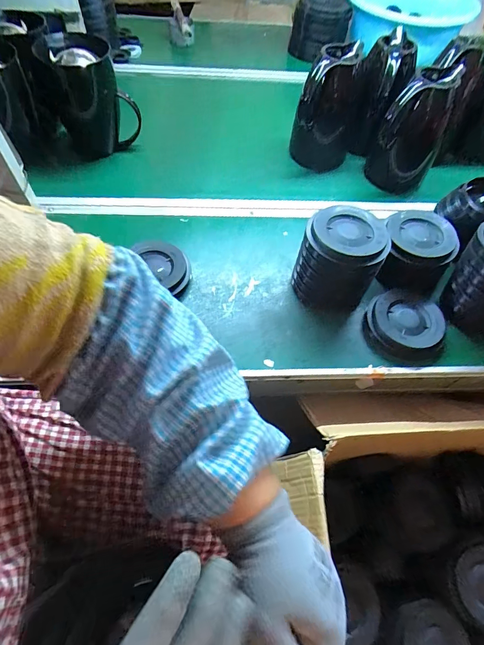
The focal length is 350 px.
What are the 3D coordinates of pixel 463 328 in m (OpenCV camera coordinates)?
(0.376, 0.011, 0.599)

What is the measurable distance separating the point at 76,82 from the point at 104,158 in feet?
0.556

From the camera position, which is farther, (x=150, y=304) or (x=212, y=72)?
(x=212, y=72)

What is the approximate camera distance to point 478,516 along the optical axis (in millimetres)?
607

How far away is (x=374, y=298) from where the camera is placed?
0.580m

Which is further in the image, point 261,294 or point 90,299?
point 261,294

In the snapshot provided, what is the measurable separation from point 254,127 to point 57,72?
0.657 meters

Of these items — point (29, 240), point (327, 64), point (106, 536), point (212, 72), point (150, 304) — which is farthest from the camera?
point (212, 72)

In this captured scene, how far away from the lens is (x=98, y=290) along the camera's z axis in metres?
0.224

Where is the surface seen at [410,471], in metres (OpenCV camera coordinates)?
(0.312, 0.276, 0.654)

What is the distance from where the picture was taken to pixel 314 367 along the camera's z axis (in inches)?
20.63

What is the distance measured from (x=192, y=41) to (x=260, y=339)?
95.2cm

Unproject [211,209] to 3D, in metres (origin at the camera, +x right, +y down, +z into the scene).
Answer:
(-0.060, -0.223, 0.694)

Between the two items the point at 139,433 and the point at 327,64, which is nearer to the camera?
the point at 139,433

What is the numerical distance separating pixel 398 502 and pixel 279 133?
1.097 meters

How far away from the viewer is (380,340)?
56.8 centimetres

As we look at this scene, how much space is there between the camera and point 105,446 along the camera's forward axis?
346 millimetres

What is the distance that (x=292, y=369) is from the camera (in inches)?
20.58

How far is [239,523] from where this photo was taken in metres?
0.239

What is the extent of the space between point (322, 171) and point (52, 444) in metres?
0.771

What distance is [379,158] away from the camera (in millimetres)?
755

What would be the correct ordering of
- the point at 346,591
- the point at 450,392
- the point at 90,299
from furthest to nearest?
the point at 450,392 > the point at 346,591 > the point at 90,299

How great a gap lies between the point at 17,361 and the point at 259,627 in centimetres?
21.3
